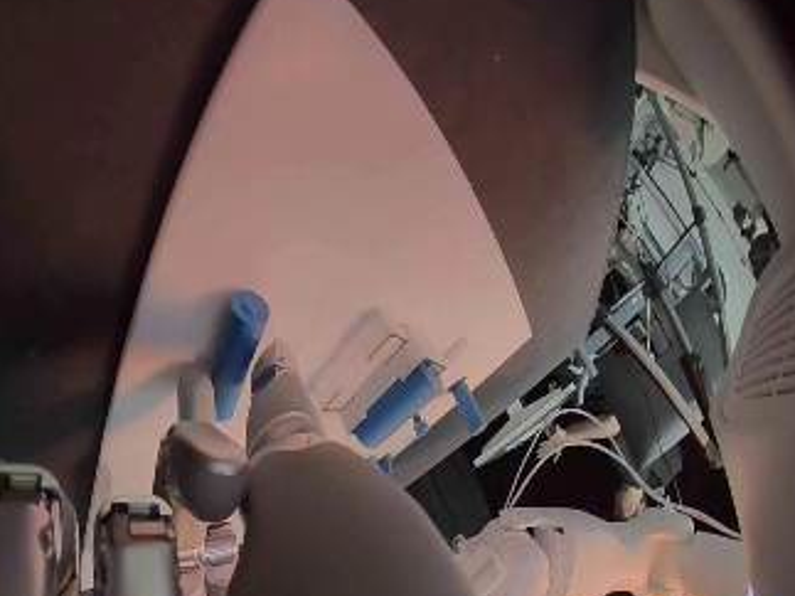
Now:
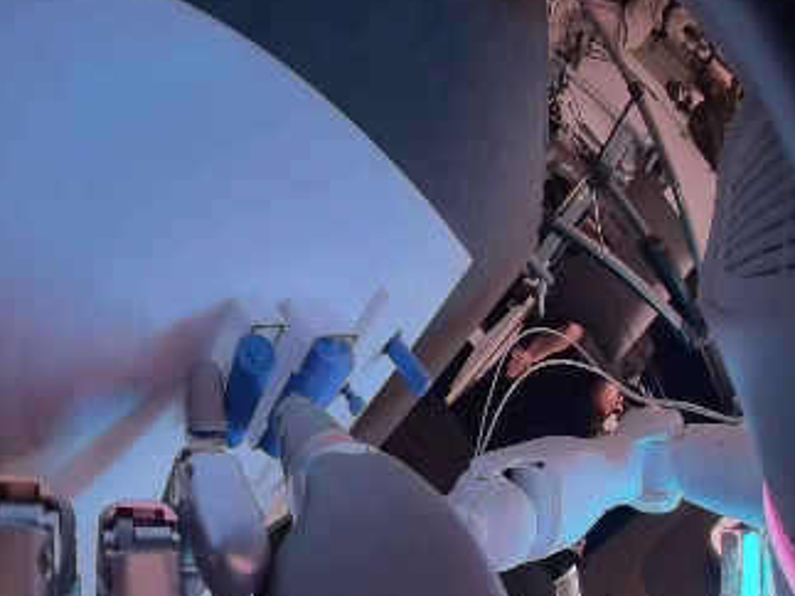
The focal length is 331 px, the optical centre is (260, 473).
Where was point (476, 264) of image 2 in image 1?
[533, 339]
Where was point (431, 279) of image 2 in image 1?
[498, 340]
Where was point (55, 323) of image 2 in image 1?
[279, 274]
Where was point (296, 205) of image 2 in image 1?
[434, 257]
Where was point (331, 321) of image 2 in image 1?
[427, 346]
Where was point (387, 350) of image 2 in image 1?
[453, 389]
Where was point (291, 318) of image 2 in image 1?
[408, 337]
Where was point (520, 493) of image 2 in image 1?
[538, 550]
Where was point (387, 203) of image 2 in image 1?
[486, 272]
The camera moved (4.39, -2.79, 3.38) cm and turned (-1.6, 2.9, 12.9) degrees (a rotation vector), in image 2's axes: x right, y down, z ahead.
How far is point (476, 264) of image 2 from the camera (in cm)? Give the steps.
Match in image 1: (533, 339)
Lens distortion: too large to triangulate
Estimated depth ≈ 28.2 cm
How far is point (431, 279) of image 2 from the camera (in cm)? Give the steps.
Match in image 1: (498, 340)
Lens distortion: too large to triangulate
Estimated depth ≈ 22.8 cm
